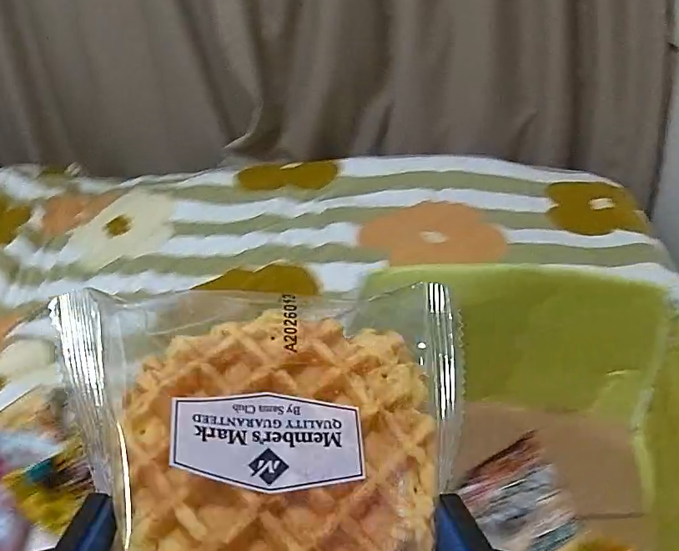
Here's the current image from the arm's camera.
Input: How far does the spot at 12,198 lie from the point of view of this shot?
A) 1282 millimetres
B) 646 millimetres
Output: A)
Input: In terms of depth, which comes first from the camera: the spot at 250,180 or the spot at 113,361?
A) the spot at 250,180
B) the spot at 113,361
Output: B)
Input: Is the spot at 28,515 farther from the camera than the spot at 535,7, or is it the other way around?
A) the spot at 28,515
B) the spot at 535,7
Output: B)
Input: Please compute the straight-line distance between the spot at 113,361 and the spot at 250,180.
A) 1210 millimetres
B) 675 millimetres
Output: A)
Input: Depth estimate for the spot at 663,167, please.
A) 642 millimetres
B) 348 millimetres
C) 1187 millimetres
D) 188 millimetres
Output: C)
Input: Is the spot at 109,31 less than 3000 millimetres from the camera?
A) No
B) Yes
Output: B)
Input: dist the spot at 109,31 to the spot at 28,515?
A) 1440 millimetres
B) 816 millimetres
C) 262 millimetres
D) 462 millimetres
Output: A)
